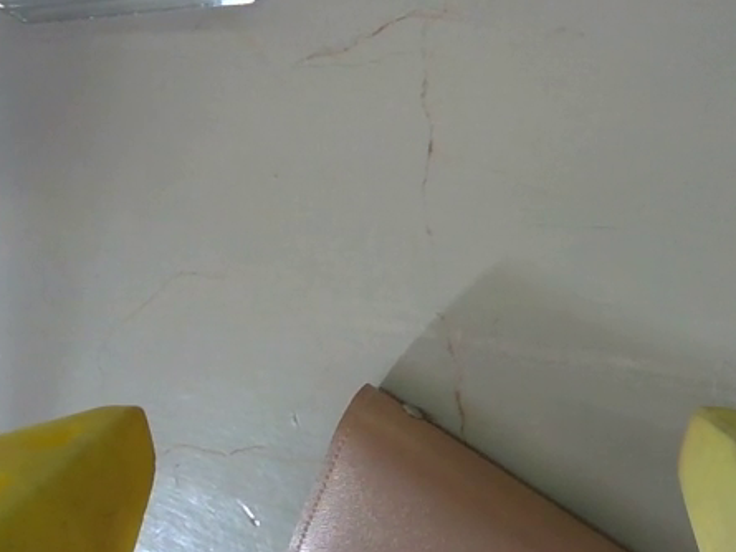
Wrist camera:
Question: Move the jaws to point at the pink card holder @ [462, 539]: how far each way? Round it.
Answer: right: 0 inches / down: 3 inches

Question: The pink card holder @ [462, 539]: how far in front of the fingers, along the direction the hand points? Round it.
Answer: 2 inches

